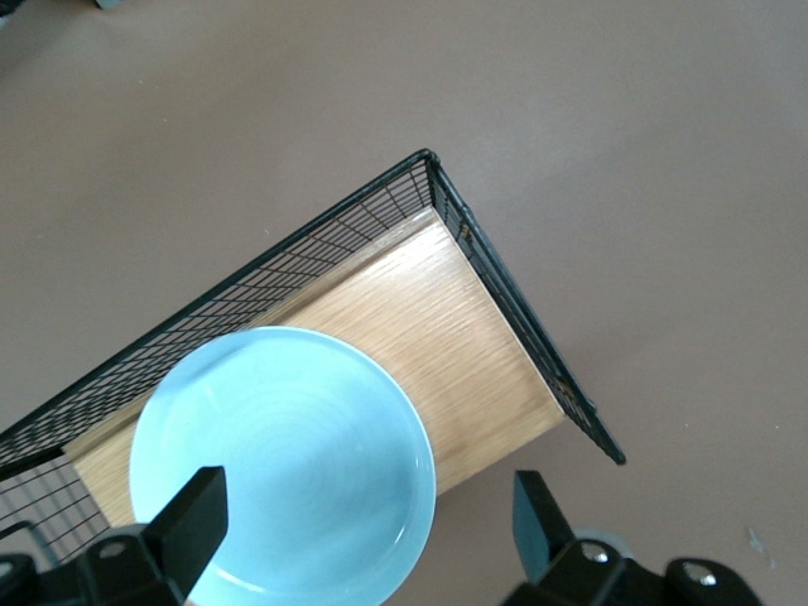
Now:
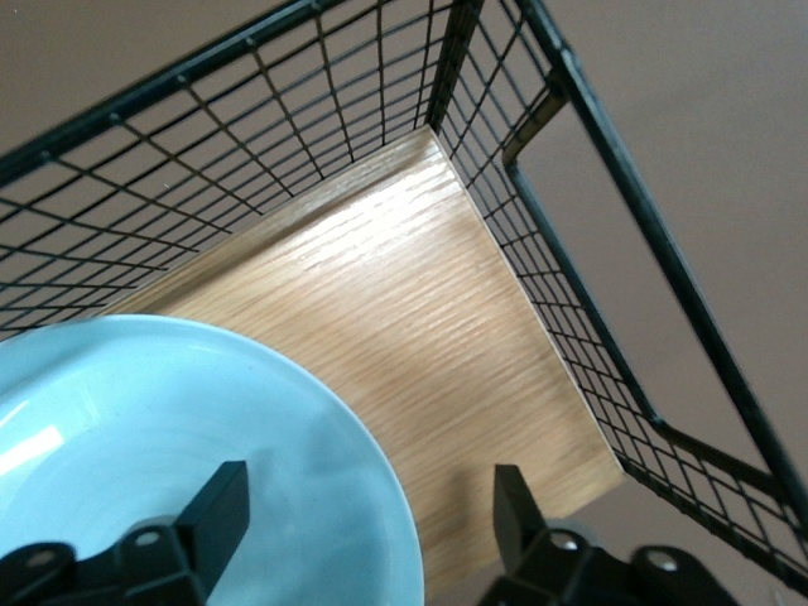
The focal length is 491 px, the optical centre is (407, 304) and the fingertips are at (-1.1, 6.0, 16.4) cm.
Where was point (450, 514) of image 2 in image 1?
[454, 440]
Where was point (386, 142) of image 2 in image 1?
[407, 216]
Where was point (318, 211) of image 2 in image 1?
[368, 260]
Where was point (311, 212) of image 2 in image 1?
[364, 261]
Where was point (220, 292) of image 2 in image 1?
[314, 310]
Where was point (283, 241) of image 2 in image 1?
[348, 279]
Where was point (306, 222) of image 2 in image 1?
[361, 267]
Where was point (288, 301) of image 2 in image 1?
[353, 314]
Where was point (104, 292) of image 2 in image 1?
[251, 314]
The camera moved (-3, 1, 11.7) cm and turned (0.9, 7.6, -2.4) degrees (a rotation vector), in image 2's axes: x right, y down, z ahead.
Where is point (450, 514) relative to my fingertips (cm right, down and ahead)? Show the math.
Same point in image 1: (454, 440)
Lens distortion: small
Corrected for the turn = (454, 440) rotated by (-0.9, -7.6, 2.4) degrees = (383, 448)
Shift in x = 383 - 450 = -67 px
Pixels from centre = 383 - 407 = -24 px
Depth = (focal length * move right - pixels from centre * move ahead) / shift = (491 * (-3) - (-24) * 11.7) / (-67) = (-1473 - (-280.8)) / (-67) = -1192.2 / (-67) = 17.8 cm
Right of the camera = (x - centre x) * depth / focal length = (450 - 407) * 17.8 / 491 = 1.6 cm
Down from the camera = (y - centre y) * depth / focal length = (514 - 304) * 17.8 / 491 = 7.6 cm
Offset = (right, down, depth) - fingertips = (1.6, 7.6, 17.8) - (-1.1, 6.0, 16.4) = (2.7, 1.6, 1.4) cm
Between the fingers? no
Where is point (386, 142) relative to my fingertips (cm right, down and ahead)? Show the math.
Same point in image 1: (407, 216)
Lens distortion: small
Corrected for the turn = (407, 216) rotated by (-0.9, -7.6, 2.4) degrees = (345, 222)
Shift in y = 222 - 142 = 80 px
Pixels from centre = 222 - 304 = -82 px
Depth = (focal length * move down - pixels from centre * move ahead) / shift = (491 * 1 - (-82) * 11.7) / 80 = (491 - (-959.4)) / 80 = 1450.4 / 80 = 18.1 cm
Right of the camera = (x - centre x) * depth / focal length = (386 - 407) * 18.1 / 491 = -0.8 cm
Down from the camera = (y - centre y) * depth / focal length = (142 - 304) * 18.1 / 491 = -6.0 cm
Offset = (right, down, depth) - fingertips = (-0.8, -6.0, 18.1) - (-1.1, 6.0, 16.4) = (0.3, -12.0, 1.7) cm
Between the fingers? no
